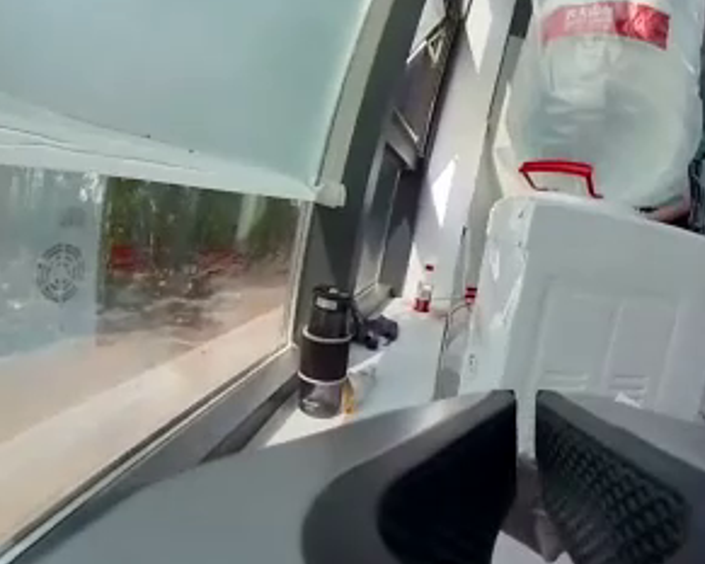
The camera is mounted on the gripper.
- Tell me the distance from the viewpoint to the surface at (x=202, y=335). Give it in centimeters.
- Somewhere near 77.6 cm.
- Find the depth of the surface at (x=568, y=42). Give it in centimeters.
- Estimated at 33.6 cm.
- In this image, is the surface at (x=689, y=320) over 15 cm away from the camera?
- yes
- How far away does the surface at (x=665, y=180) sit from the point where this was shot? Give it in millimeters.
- Around 331 mm.
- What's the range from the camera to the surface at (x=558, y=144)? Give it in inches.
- Estimated at 14.7 in.
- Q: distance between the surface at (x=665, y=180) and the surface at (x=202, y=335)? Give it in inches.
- About 33.0 in apart.
